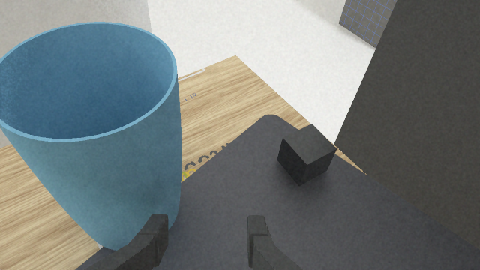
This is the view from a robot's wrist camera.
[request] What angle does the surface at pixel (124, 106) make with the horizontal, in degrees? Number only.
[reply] 87
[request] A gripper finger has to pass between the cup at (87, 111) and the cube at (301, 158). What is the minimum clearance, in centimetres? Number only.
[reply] 7.4
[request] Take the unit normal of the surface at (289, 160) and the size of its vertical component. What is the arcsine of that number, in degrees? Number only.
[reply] 0
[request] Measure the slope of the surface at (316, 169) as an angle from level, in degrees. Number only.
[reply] 90
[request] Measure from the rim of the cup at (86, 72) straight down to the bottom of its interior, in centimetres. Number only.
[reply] 11.1
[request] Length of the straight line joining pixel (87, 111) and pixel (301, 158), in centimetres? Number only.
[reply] 13.5
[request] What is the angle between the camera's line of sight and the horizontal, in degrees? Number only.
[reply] 50
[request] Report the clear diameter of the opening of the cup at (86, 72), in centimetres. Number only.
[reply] 7.1
